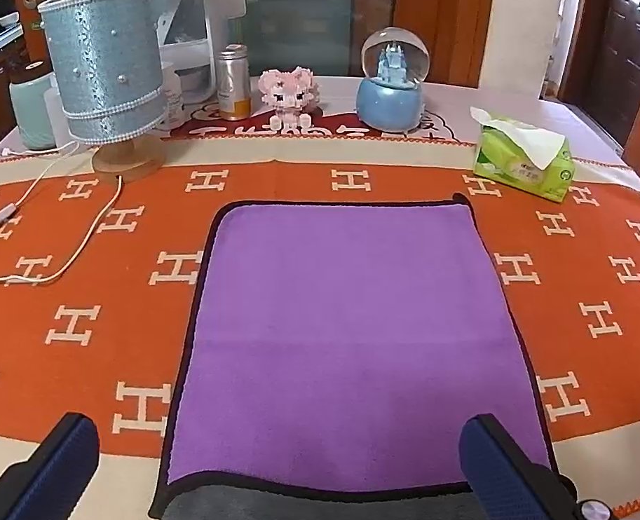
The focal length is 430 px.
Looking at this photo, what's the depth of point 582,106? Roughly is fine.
Estimated at 2867 millimeters.
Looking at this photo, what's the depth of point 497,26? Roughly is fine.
Estimated at 722 millimeters.
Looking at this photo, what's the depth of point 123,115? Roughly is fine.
Estimated at 433 millimeters.
